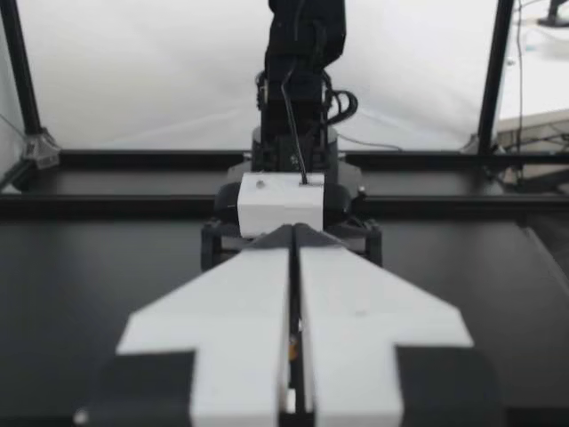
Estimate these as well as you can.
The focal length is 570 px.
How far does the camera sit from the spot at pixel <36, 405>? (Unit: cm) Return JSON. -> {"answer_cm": 47.1}
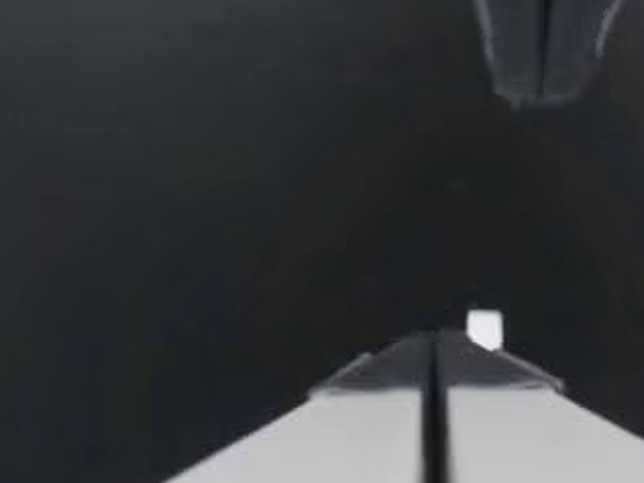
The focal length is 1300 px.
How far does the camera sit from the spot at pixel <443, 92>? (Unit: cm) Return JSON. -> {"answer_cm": 37.8}
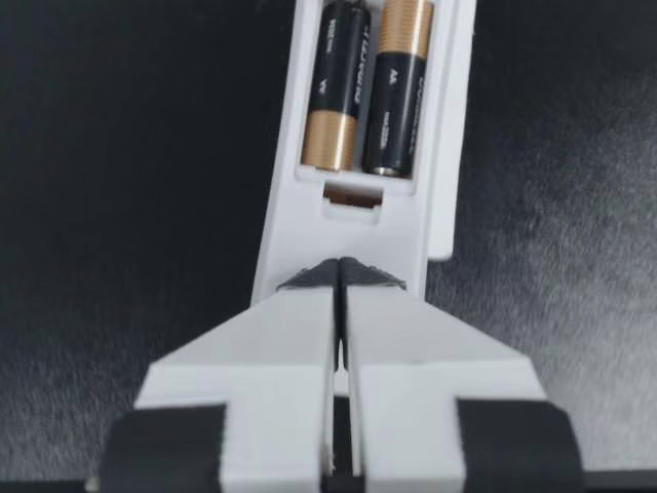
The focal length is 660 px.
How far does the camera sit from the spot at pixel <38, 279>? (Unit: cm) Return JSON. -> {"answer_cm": 19.2}
